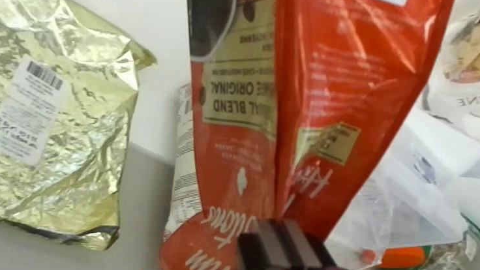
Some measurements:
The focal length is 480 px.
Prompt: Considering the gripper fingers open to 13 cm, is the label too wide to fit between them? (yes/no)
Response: No.

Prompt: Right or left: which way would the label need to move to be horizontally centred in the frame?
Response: Right.

